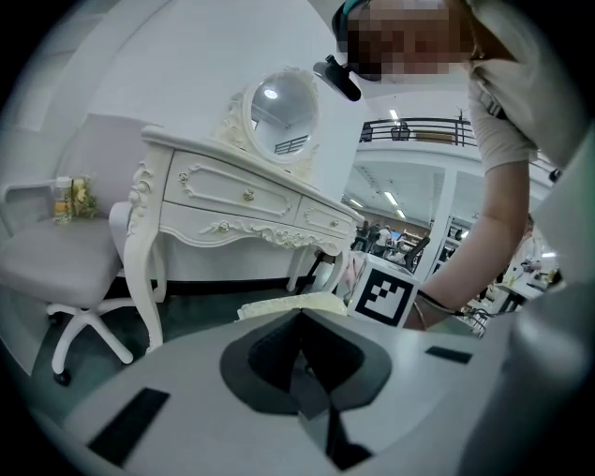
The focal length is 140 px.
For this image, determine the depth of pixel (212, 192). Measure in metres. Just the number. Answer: 0.297
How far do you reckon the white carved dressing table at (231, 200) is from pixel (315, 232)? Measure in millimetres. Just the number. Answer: 362
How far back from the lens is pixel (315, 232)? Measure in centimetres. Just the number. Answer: 59.4
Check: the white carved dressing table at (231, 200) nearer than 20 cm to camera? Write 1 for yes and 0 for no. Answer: 0
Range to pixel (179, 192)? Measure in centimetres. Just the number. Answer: 25.8
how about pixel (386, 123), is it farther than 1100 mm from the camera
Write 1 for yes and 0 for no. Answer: 1
